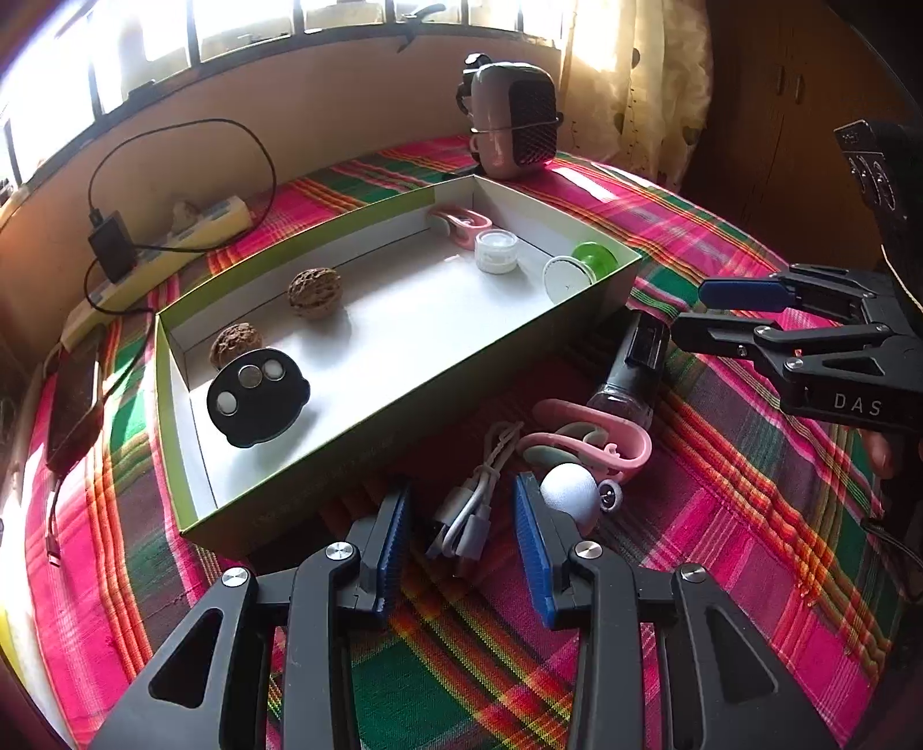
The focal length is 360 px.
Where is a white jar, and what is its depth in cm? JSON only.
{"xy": [495, 251], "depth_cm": 19.7}
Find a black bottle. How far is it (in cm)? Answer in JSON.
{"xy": [642, 370], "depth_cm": 13.4}
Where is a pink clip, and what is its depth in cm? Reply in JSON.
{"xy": [585, 448], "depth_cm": 11.9}
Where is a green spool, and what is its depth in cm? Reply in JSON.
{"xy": [577, 269], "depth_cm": 16.1}
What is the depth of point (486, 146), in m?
0.29
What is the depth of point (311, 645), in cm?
4.9
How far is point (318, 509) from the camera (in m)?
0.12
